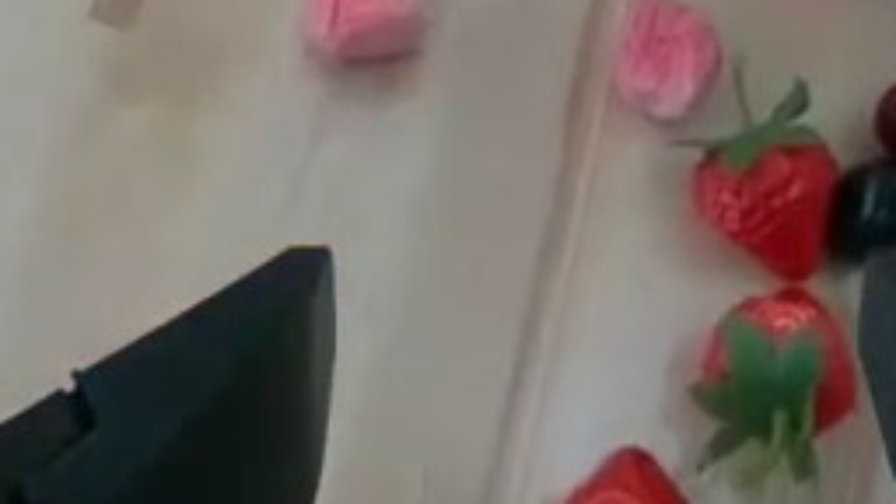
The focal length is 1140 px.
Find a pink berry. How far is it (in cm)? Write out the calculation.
Location: (673, 50)
Endpoints: (648, 113), (684, 3)
Apparent size = √((684 − 648)² + (113 − 3)²) = 116 px
Actual size ≈ 2.7 cm
Depth = focal length × actual size ÷ apparent size = 1140 × 2.7 ÷ 116 = 26.5 cm
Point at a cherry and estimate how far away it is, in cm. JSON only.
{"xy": [876, 225], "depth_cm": 25.2}
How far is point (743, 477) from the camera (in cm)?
24.4
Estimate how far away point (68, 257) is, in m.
0.247
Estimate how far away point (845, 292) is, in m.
0.262
